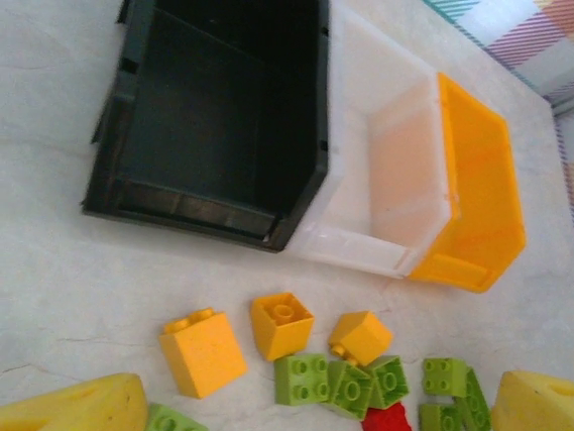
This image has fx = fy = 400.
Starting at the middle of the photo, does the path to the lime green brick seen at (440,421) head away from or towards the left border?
away from
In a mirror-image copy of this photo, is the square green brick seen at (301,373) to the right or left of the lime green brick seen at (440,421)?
right
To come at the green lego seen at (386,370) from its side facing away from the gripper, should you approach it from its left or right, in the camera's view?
right
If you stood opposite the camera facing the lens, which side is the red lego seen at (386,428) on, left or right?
left
